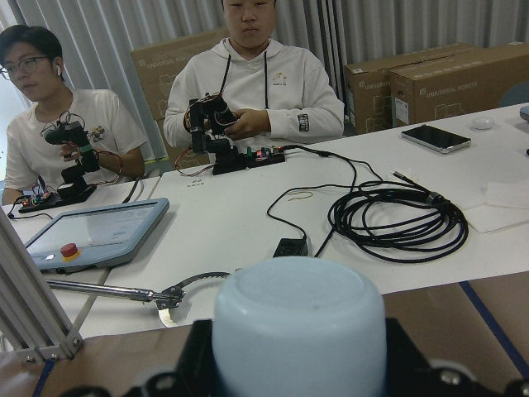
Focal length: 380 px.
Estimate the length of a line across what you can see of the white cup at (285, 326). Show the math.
True span ≈ 5.4 cm
Edges: (213, 326), (384, 326)
Span in pixels = 384 − 213 = 171 px
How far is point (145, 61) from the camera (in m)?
2.60
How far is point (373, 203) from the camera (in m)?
0.74
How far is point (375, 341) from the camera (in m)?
0.12
